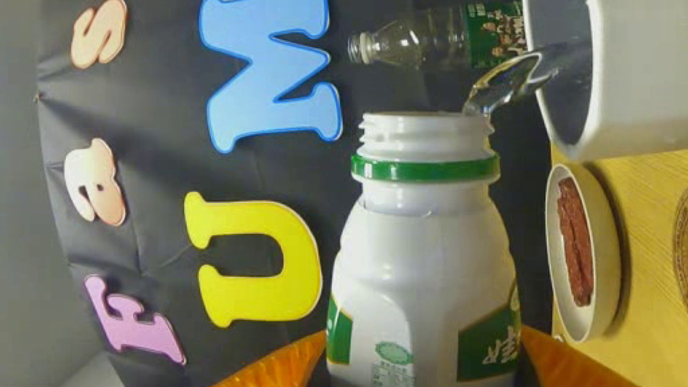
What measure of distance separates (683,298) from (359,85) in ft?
2.074

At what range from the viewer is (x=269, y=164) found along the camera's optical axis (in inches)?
31.90

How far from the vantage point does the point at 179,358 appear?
39.79 inches

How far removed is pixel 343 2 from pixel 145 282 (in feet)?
2.732

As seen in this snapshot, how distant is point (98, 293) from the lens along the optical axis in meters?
1.045

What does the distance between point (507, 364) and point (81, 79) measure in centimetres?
111.2

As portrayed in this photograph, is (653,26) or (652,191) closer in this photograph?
(653,26)

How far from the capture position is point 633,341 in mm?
282

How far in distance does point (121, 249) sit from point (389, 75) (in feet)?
2.545

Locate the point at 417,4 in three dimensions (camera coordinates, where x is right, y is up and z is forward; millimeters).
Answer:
(113, 363, 670)

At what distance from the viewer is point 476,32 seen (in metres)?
0.312

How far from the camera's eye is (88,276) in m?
1.044

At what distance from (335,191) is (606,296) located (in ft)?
1.792

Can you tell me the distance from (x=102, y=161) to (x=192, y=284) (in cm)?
38.0

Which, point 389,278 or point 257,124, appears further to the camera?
point 257,124

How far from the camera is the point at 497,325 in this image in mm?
101

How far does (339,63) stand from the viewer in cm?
73.2

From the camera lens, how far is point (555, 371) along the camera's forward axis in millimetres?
100

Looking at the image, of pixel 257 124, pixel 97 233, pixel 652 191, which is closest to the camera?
pixel 652 191

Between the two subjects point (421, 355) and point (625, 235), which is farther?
point (625, 235)

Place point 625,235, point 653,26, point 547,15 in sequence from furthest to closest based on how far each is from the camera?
point 625,235 → point 547,15 → point 653,26

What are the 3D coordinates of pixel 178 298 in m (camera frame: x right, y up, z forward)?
(-0.393, -0.282, 0.954)

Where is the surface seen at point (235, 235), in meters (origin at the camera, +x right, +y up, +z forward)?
(-0.219, -0.098, 0.865)
